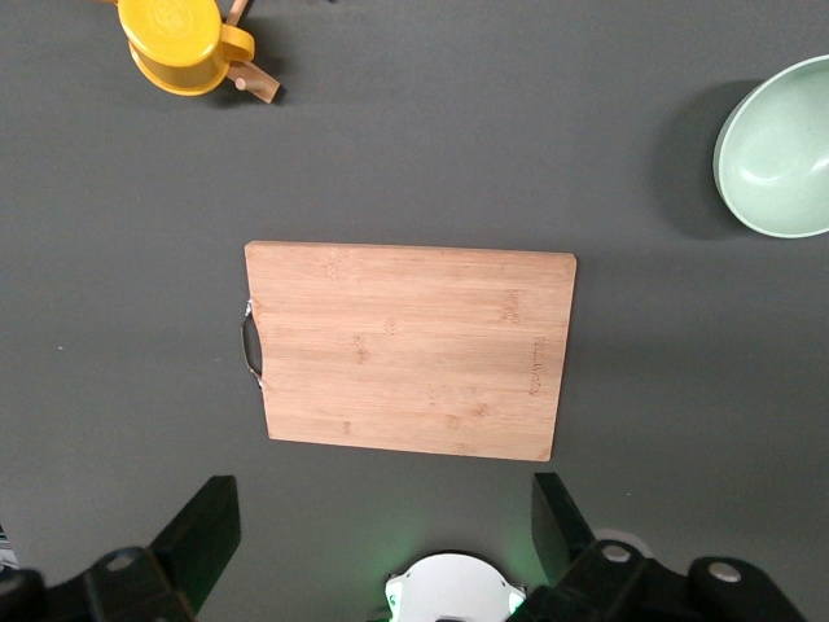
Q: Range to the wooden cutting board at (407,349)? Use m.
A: Approx. 0.534 meters
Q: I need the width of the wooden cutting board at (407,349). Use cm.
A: Approx. 32.4 centimeters
